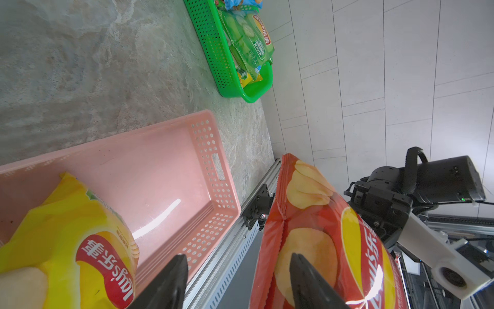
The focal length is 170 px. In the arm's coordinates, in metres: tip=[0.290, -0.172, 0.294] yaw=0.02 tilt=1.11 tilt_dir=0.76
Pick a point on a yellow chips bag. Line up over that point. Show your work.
Yellow chips bag: pixel (66, 241)
Spot straight below the gripper: (110, 228)
Error right in the picture ~ -0.041 m
Error up in the picture ~ -0.002 m
Picture right, in the arm's axes = (cos(yaw), sin(yaw)) = (cos(0.02), sin(0.02)) = (1.000, 0.020)
Picture up, in the arm's axes = (-sin(yaw), cos(yaw)) = (-0.020, 1.000)
Move = error right * picture right + error up * picture up = -0.041 * (1.000, 0.020) + (-0.002) * (-0.020, 1.000) = (-0.041, -0.003) m
Goal = tip + move = (0.290, -0.172) + (-0.041, -0.003) = (0.249, -0.175) m
Distance to move = sqrt((-0.041)**2 + (-0.003)**2) = 0.041 m
Lined up already (within 0.02 m)? 0.041 >= 0.02, so no
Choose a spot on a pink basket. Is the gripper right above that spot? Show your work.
Pink basket: pixel (160, 149)
Spot straight below the gripper: (110, 228)
Error right in the picture ~ 0.108 m
Error up in the picture ~ 0.121 m
Picture right, in the arm's axes = (cos(yaw), sin(yaw)) = (cos(0.02), sin(0.02)) = (1.000, 0.020)
Picture up, in the arm's axes = (-sin(yaw), cos(yaw)) = (-0.020, 1.000)
Move = error right * picture right + error up * picture up = 0.108 * (1.000, 0.020) + 0.121 * (-0.020, 1.000) = (0.106, 0.123) m
Goal = tip + move = (0.290, -0.172) + (0.106, 0.123) = (0.396, -0.049) m
Distance to move = sqrt(0.106**2 + 0.123**2) = 0.162 m
Lined up (within 0.02 m)? 0.162 >= 0.02, so no
